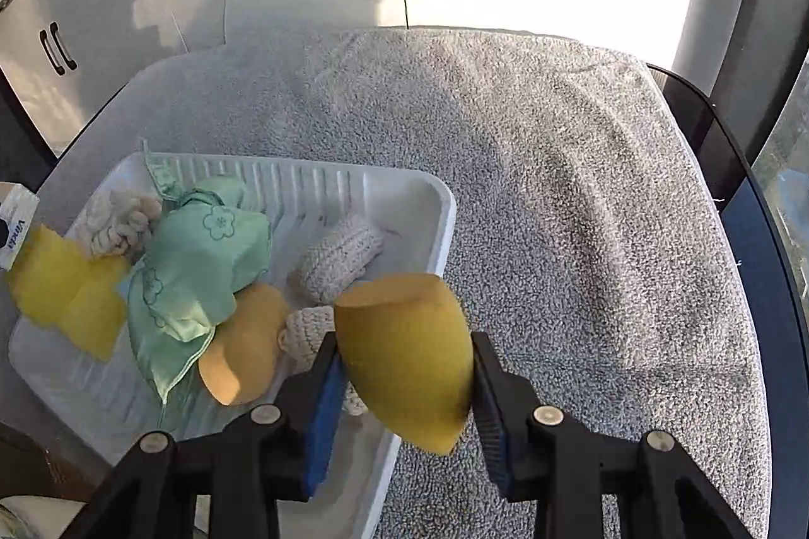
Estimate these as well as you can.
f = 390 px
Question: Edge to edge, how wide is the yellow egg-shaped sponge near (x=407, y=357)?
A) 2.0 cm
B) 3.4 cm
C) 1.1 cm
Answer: B)

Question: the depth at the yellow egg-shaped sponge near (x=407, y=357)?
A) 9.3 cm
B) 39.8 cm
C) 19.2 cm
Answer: A)

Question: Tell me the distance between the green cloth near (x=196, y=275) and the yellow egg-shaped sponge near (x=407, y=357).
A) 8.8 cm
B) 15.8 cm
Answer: A)

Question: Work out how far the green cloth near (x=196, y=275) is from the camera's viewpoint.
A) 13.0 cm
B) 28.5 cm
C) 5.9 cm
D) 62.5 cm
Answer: A)

